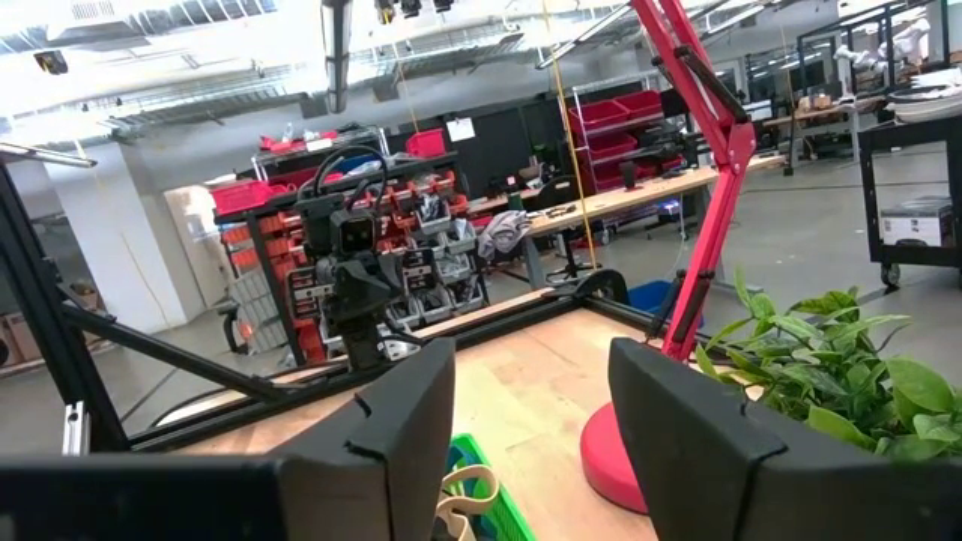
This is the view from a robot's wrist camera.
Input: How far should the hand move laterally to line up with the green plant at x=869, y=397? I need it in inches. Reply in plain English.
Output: The lateral move that lines the hand up with the green plant at x=869, y=397 is 6 inches to the right.
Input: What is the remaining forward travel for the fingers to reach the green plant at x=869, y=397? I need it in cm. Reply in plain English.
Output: In the gripper's forward direction, the gap from the tips to the green plant at x=869, y=397 measures 8 centimeters.
